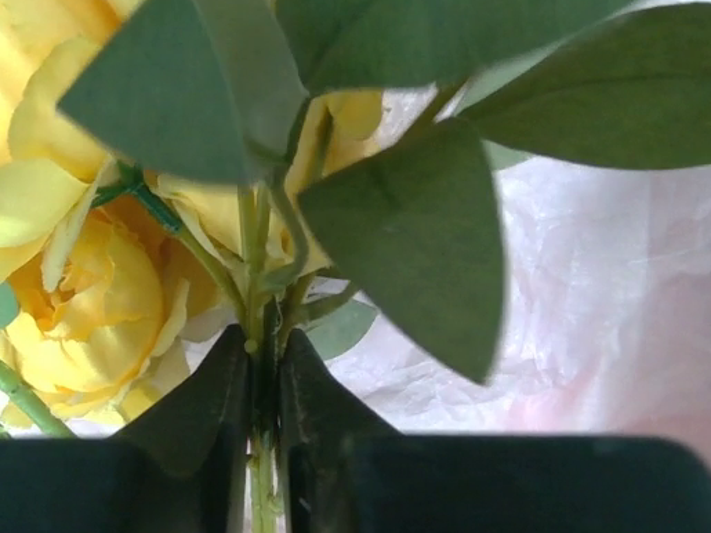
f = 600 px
distance from camera to pixel x=461, y=264: 86 mm.
camera-to-pixel x=637, y=61 distance: 95 mm.
camera distance pixel x=588, y=383 minus pixel x=257, y=210: 66 mm.
